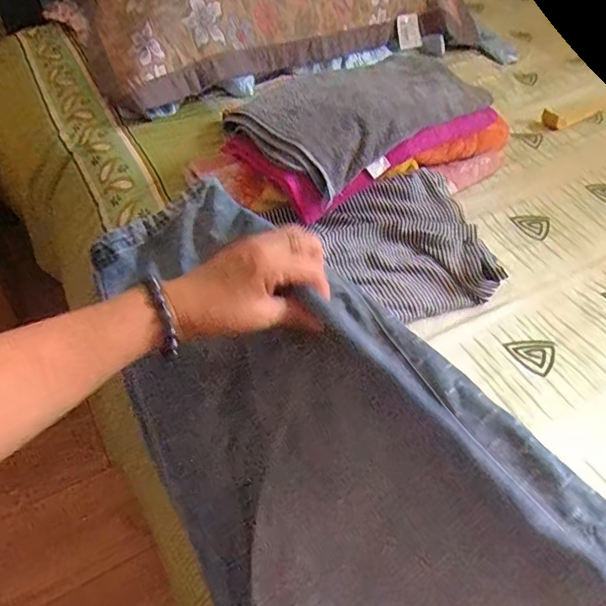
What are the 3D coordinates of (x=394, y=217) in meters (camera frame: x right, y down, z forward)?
(0.104, -0.098, 0.589)

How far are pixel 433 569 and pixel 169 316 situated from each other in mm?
245

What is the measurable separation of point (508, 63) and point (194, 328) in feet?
2.797

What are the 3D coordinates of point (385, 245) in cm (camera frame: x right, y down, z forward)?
(9.2, -6.4, 57.5)

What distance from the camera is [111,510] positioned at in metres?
0.866

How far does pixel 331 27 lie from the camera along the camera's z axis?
0.829 m

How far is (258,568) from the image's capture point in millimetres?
376

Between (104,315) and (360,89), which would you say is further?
(360,89)

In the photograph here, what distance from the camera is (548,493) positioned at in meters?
0.408

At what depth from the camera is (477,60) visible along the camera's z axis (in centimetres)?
92.9

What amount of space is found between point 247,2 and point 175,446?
637 millimetres

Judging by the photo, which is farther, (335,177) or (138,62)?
(138,62)

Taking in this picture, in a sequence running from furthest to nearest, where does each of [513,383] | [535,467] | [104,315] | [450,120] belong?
[450,120]
[513,383]
[535,467]
[104,315]

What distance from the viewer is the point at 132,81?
673 mm

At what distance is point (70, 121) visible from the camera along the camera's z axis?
28.37 inches

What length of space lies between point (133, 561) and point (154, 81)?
73.0 cm

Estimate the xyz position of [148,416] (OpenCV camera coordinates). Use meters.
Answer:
(-0.144, 0.106, 0.477)

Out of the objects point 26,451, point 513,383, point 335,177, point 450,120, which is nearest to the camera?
point 513,383

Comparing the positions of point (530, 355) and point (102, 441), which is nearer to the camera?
point (530, 355)

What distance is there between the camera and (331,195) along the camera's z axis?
0.570m

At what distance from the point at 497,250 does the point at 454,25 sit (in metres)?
0.562

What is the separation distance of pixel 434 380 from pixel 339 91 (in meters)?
0.356

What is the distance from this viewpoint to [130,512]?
2.825ft
